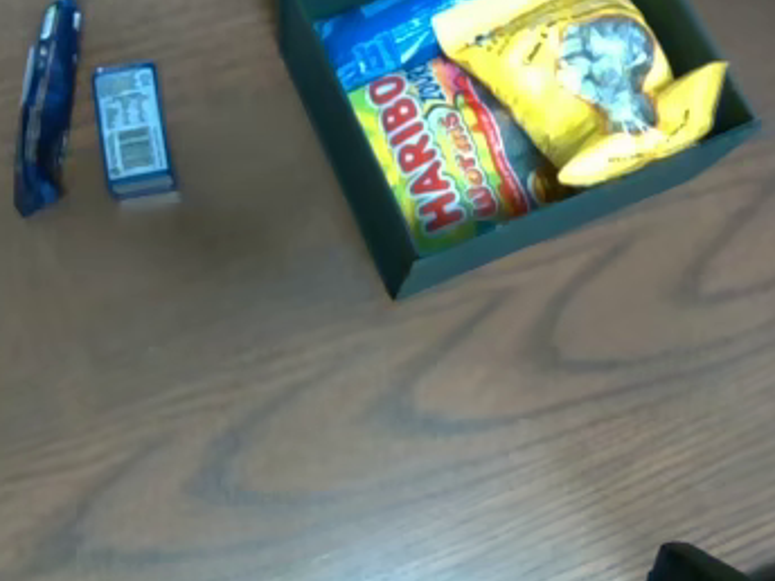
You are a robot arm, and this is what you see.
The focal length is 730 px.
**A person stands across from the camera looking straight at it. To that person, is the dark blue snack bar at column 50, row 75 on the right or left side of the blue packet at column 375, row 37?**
Right.

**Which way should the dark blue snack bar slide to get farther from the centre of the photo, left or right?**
Left.

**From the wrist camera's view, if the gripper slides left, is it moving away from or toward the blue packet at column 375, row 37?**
Away from.

